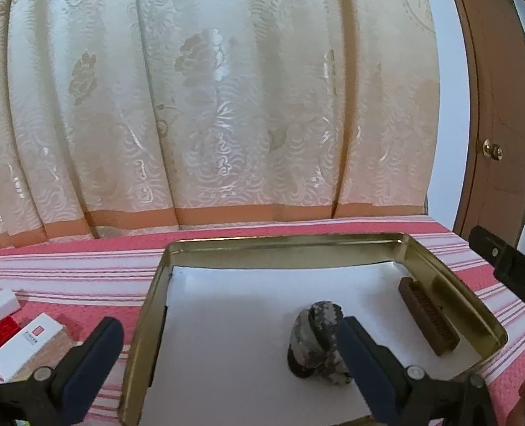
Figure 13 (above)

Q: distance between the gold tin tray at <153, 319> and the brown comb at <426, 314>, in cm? 24.0 centimetres
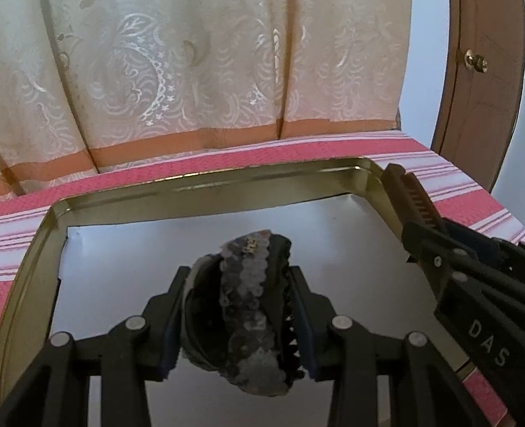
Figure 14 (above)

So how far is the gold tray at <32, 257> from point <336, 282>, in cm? 21.4 centimetres
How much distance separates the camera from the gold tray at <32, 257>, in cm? 12.5 centimetres
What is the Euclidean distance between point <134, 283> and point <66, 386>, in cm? 13.0 centimetres
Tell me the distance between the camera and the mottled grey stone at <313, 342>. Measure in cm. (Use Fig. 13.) 14.8 centimetres
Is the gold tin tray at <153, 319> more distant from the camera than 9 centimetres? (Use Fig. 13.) Yes
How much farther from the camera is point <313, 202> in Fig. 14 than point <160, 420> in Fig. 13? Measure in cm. 13.2 centimetres
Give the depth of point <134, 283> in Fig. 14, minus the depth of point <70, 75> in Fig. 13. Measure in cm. -11.0 centimetres
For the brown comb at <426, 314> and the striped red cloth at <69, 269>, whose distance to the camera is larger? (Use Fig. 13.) The striped red cloth
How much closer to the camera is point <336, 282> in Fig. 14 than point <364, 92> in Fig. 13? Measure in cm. 17.3 centimetres
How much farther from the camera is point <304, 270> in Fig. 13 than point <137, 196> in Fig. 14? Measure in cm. 8.8 centimetres
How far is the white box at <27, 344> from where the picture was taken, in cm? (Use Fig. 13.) 12.0 centimetres
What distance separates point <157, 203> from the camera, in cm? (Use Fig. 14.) 20.5 centimetres
